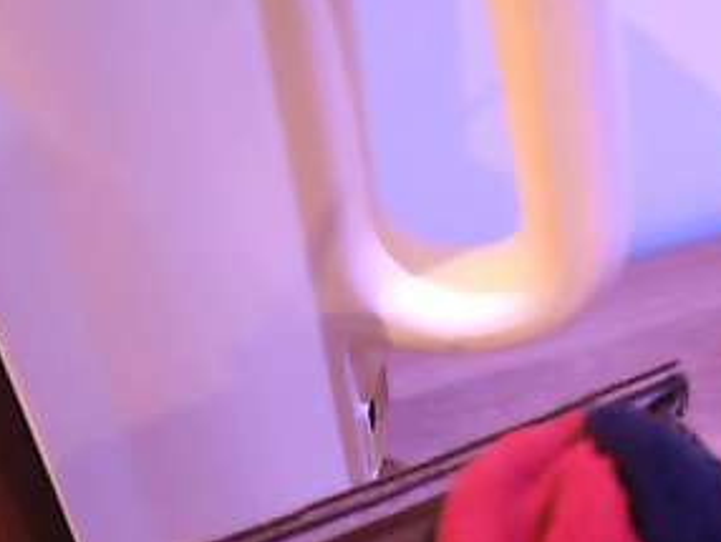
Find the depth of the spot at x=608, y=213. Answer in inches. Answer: 9.9
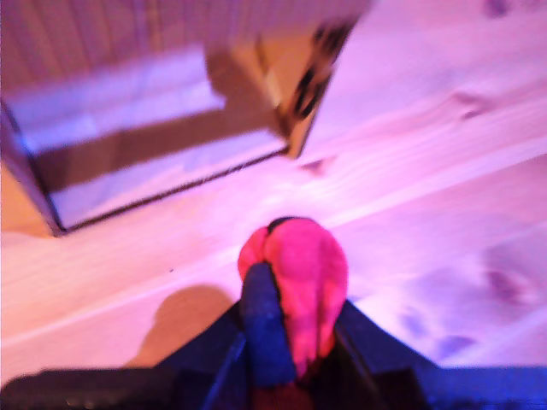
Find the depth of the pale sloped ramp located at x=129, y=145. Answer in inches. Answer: 8.3
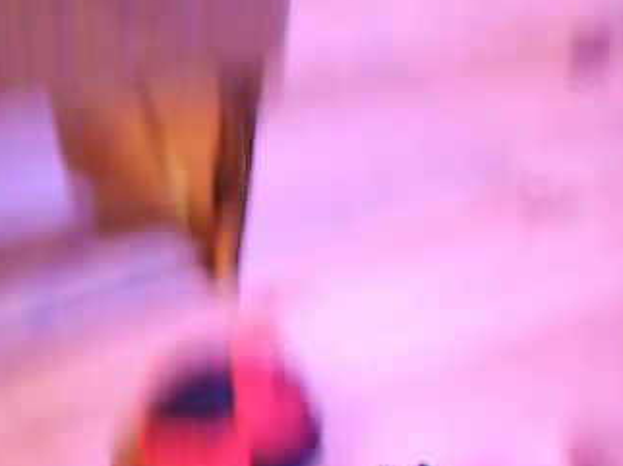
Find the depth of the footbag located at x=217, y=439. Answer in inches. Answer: 10.9
